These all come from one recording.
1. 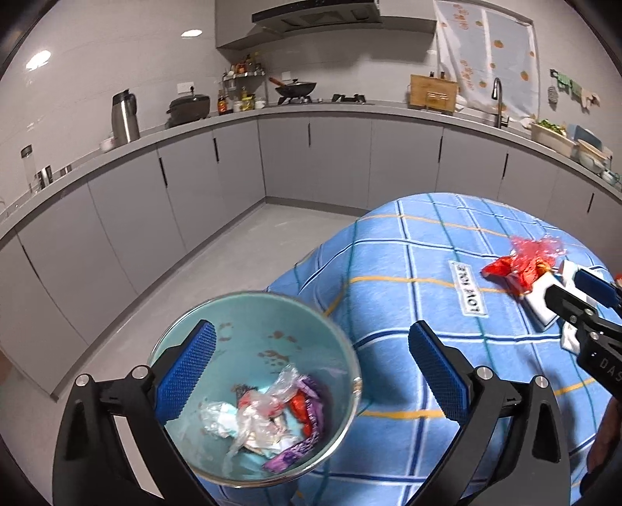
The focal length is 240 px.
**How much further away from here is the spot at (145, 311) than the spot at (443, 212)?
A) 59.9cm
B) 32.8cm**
A) 59.9cm

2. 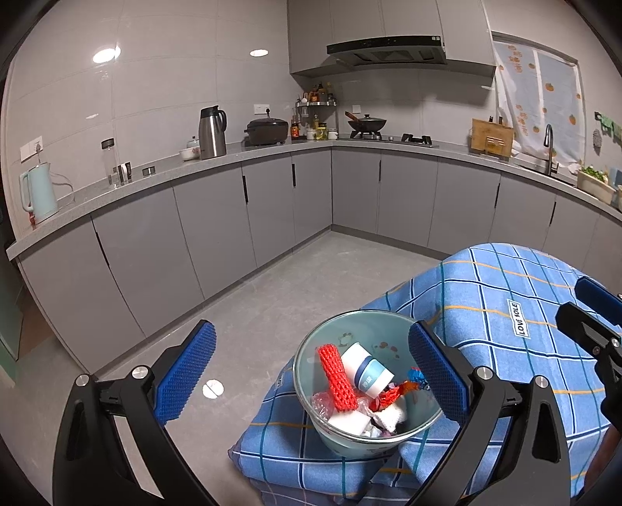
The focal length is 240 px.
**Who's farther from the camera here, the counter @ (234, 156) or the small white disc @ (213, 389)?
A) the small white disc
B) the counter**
B) the counter

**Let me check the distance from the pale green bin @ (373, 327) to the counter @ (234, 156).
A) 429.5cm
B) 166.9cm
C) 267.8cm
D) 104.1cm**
D) 104.1cm

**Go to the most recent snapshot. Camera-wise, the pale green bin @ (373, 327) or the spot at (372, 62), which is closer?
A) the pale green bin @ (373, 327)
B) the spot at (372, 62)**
A) the pale green bin @ (373, 327)

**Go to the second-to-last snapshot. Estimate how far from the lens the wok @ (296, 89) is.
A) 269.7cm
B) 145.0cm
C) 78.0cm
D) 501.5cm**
B) 145.0cm

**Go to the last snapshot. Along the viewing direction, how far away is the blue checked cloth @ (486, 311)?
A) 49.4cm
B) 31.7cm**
B) 31.7cm

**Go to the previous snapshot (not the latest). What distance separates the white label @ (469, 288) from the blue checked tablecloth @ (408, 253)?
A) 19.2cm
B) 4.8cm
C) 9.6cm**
C) 9.6cm

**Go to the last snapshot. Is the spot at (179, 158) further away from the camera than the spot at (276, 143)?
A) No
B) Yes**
A) No

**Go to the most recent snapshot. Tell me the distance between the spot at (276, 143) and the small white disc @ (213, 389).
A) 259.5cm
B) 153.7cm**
B) 153.7cm

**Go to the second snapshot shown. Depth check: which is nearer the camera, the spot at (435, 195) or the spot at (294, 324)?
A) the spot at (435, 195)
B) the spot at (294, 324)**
B) the spot at (294, 324)

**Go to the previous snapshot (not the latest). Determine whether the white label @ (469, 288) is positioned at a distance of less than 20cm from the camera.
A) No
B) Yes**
A) No

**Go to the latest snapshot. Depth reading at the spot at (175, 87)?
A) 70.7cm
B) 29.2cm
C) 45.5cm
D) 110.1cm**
D) 110.1cm

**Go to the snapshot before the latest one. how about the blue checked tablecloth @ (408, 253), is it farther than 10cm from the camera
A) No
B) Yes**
B) Yes

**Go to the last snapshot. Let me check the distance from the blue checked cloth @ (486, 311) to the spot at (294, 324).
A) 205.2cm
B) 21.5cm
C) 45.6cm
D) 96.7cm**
D) 96.7cm

